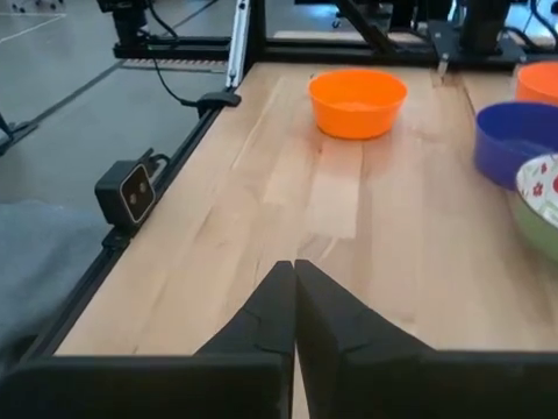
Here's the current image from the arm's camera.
1. Depth of the spot at pixel 150,72 from the viewer?
2.78m.
2. How far away does the spot at pixel 55,84 sit from the point where this was shot?
2.67m.
3. the depth at the spot at pixel 91,222?
0.61m.
4. distance from camera to the spot at pixel 440,101?
0.53m.
5. Based on this photo, what's the distance between the spot at pixel 55,84 and the spot at pixel 91,222?
2.62m.
